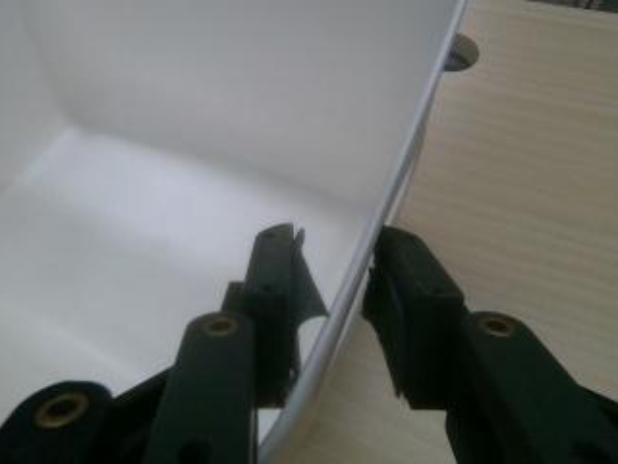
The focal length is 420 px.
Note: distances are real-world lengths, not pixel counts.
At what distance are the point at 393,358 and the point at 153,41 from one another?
23.2 cm

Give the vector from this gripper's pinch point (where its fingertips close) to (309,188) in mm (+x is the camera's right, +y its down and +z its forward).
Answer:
(-5, -36, 149)

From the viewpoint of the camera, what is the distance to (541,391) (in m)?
0.058

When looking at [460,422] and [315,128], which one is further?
[315,128]

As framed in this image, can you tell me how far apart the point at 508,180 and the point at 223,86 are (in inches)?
7.17

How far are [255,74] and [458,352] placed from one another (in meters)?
0.200

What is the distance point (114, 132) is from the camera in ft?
0.943

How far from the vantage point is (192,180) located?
268 millimetres

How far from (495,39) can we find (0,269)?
1.237ft

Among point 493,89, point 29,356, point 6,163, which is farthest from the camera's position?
point 493,89

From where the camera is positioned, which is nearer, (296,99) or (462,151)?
(296,99)

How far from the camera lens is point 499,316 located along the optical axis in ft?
0.248

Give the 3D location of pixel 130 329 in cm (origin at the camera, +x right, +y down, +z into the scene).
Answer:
(-9.5, 5.2, 21.9)

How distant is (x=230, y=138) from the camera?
264 millimetres

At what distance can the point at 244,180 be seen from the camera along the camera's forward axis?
26.7 cm

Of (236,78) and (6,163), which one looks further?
(6,163)

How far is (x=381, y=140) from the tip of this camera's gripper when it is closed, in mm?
135

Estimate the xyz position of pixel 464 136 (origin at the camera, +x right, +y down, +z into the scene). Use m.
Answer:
(0.102, -0.063, 0.279)

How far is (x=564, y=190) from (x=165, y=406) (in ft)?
0.889

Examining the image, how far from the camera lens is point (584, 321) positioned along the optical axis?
8.54 inches

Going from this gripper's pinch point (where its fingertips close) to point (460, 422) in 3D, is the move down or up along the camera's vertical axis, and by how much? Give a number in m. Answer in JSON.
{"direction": "down", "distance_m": 0.025}

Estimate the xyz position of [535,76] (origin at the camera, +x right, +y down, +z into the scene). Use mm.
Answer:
(163, -112, 305)

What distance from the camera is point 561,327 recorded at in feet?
0.708

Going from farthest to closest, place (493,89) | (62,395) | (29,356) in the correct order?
(493,89)
(29,356)
(62,395)

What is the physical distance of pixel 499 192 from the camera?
0.257 meters

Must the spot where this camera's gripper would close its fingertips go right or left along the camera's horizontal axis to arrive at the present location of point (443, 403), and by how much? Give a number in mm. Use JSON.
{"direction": "right", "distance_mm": 20}

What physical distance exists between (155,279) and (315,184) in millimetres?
110
